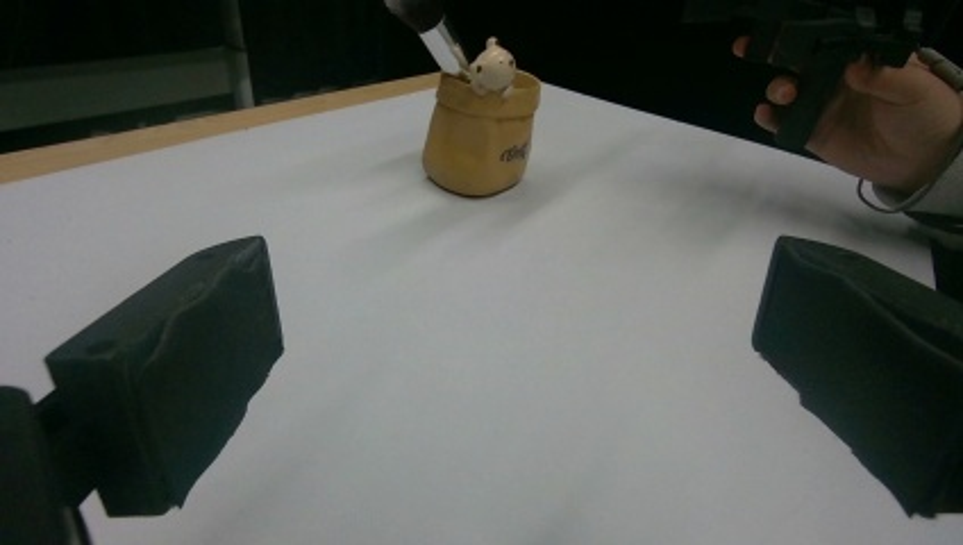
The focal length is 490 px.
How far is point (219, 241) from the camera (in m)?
0.284
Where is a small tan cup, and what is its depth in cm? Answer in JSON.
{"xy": [480, 130], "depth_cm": 33.7}
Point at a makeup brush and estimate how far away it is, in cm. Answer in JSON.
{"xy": [432, 30], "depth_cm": 30.7}
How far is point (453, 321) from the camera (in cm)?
25.1
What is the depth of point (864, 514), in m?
0.186
